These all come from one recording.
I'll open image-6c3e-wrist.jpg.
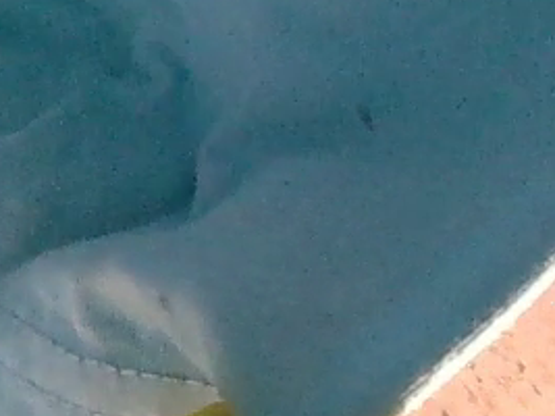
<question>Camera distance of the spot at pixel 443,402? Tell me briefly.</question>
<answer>About 237 millimeters.</answer>
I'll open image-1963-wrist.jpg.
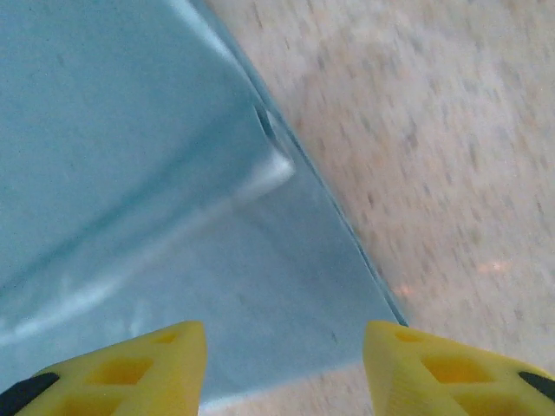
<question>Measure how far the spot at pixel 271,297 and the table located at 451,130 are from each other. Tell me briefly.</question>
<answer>I get 107 millimeters.</answer>
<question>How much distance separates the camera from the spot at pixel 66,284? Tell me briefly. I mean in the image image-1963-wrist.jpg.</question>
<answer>188 millimeters from the camera.</answer>
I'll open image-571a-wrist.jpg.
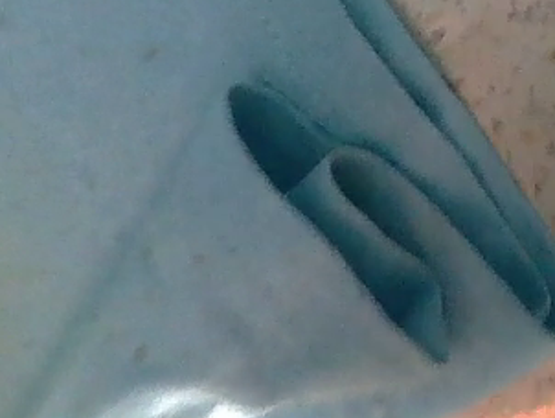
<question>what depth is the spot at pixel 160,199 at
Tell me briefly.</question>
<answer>Around 150 millimeters.</answer>
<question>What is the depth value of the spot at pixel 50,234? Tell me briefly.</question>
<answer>I'd estimate 171 millimeters.</answer>
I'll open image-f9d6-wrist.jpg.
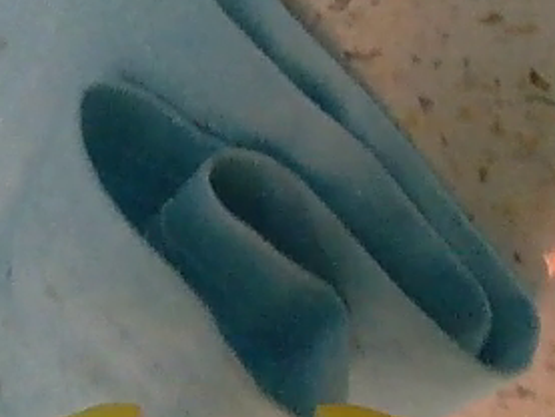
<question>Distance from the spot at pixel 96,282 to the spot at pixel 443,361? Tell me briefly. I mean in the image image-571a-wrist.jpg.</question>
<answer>Roughly 84 millimeters.</answer>
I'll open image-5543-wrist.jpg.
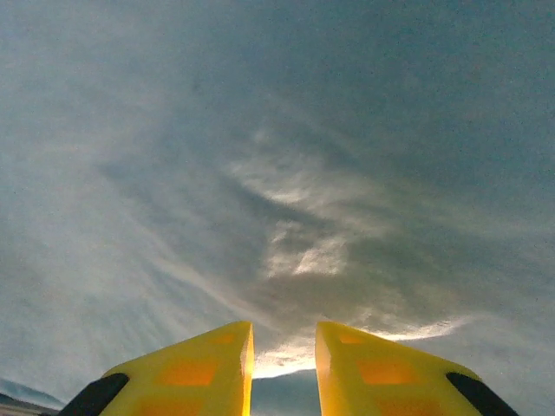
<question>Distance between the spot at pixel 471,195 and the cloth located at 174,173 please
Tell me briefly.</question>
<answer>Approximately 90 millimeters.</answer>
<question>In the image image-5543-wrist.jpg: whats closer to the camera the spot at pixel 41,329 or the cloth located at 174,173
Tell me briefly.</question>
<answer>The cloth located at 174,173 sits closer.</answer>
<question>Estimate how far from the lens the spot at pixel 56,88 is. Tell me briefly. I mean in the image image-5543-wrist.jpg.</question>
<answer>108 millimeters from the camera.</answer>
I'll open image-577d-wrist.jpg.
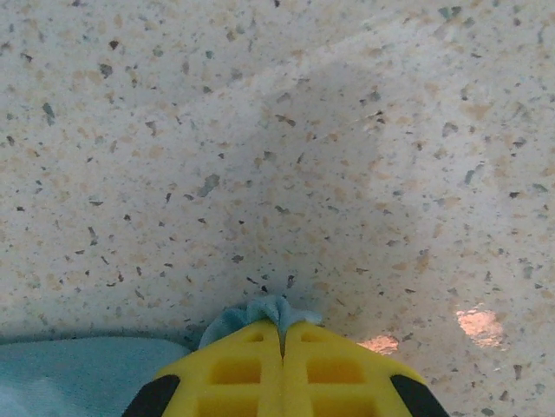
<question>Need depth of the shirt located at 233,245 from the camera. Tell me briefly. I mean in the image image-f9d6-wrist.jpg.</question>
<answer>It's 110 millimeters away.</answer>
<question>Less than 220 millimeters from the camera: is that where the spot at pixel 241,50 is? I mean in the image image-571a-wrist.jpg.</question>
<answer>Yes.</answer>
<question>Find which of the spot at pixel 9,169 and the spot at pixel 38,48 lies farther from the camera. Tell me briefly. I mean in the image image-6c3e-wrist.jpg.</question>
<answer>The spot at pixel 38,48 is the farther one.</answer>
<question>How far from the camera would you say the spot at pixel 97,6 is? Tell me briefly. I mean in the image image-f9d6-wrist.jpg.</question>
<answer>Estimated at 109 millimeters.</answer>
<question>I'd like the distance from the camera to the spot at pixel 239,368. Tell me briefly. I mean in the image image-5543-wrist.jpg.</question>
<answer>Approximately 68 millimeters.</answer>
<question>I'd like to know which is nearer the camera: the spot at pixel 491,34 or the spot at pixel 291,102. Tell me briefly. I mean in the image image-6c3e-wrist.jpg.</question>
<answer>It's the spot at pixel 491,34.</answer>
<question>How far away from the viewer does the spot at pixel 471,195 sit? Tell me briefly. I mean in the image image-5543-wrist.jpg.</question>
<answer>Somewhere near 87 millimeters.</answer>
